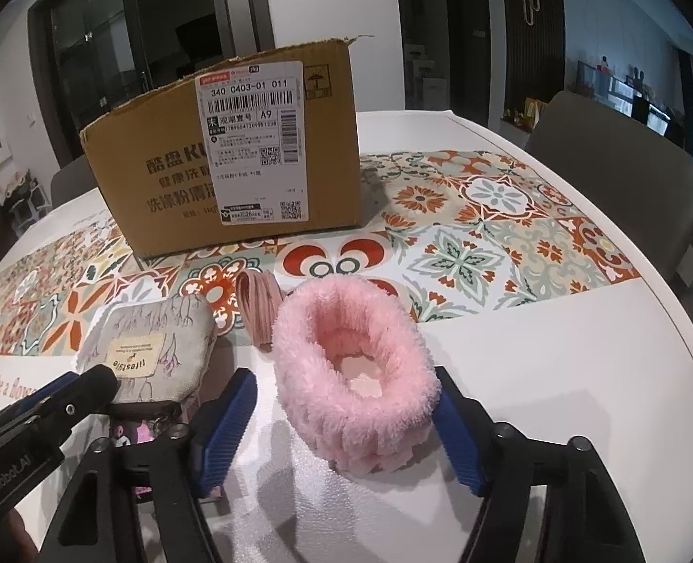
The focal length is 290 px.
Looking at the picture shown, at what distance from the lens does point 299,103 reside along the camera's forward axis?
0.166 metres

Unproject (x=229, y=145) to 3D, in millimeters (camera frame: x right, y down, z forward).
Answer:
(-82, -97, 181)

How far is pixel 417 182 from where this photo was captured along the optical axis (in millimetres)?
303

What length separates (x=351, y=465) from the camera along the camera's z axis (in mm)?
100

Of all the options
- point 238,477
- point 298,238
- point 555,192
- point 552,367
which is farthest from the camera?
point 555,192

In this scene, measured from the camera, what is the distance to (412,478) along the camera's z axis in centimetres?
10.6

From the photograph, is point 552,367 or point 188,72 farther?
point 188,72

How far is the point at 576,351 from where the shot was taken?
0.139 meters

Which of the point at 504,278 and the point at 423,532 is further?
the point at 504,278

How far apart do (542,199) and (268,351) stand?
1.040ft

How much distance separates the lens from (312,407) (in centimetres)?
9.0

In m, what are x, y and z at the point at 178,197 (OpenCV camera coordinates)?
(-0.136, -0.069, 0.205)

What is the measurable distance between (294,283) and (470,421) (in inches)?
6.01

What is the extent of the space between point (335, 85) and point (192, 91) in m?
0.096

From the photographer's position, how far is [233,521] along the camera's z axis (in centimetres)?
9.3

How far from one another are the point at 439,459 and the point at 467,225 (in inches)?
7.48

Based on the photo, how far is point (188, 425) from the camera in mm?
71

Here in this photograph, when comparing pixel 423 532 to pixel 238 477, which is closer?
pixel 423 532

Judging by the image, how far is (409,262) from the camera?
208 mm

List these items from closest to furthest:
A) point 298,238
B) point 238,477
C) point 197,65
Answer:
point 238,477
point 298,238
point 197,65

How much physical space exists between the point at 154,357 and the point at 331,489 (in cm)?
10.5

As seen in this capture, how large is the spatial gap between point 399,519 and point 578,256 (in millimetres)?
244

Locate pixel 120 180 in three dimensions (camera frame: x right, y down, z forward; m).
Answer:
(-0.188, -0.088, 0.183)
